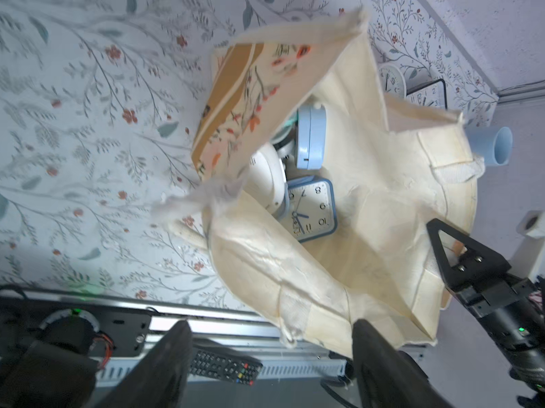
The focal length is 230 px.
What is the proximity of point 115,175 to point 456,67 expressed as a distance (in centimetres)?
78.3

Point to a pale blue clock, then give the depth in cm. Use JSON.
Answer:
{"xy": [310, 137], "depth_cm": 32.1}

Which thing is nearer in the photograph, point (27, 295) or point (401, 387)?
point (401, 387)

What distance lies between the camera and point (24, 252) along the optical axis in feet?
0.987

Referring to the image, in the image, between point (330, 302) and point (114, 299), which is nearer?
point (330, 302)

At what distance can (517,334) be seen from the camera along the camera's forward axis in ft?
0.824

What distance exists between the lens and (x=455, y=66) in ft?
1.854

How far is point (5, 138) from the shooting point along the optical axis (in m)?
0.277

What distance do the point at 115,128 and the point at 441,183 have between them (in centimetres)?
44.4

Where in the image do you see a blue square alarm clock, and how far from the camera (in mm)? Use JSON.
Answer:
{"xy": [312, 209], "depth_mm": 414}

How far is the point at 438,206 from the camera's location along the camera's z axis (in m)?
0.313

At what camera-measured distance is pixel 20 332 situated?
0.300 meters

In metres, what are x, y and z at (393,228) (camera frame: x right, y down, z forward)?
(0.188, 0.035, 0.352)

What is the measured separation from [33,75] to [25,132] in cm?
6.5

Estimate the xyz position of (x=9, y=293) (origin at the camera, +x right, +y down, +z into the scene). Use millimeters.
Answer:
(-342, 109, 300)

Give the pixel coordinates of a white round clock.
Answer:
[268, 180]

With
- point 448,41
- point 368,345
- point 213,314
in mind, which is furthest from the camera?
point 448,41

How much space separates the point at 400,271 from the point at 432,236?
0.064m

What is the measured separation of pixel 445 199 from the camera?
0.305 meters

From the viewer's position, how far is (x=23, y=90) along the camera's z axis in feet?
0.908
